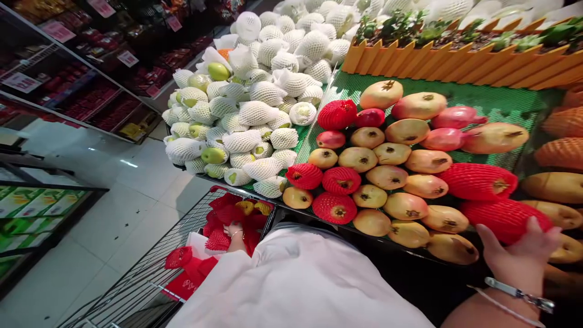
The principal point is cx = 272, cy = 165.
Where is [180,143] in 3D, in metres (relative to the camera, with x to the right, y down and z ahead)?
(-0.285, -0.092, 0.444)

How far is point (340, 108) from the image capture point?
14.22 inches

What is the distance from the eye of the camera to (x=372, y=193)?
36.1 cm

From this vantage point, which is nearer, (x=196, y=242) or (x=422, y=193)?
(x=422, y=193)

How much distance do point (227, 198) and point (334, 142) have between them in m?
0.715

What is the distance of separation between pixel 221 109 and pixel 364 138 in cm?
43.7

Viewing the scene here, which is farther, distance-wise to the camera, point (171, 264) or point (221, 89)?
point (171, 264)

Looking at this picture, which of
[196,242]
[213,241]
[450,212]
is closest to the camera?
[450,212]

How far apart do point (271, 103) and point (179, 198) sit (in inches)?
73.11

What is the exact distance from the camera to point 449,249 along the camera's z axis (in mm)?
321

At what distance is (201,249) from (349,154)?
94.5 cm

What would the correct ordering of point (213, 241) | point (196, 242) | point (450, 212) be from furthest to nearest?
1. point (196, 242)
2. point (213, 241)
3. point (450, 212)

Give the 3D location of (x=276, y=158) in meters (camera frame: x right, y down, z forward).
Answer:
(0.014, -0.032, 0.460)

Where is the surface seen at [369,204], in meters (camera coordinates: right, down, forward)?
(0.246, 0.128, 0.363)

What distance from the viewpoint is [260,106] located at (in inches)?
16.76

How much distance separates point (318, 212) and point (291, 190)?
0.340 ft

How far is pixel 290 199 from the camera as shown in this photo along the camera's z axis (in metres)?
0.399

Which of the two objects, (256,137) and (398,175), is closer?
(398,175)

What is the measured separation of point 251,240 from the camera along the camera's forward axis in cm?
67.3

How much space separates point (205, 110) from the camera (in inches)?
18.24

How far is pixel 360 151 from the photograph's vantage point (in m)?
0.368

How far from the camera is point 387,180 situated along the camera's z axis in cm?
35.4

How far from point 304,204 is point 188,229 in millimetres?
748
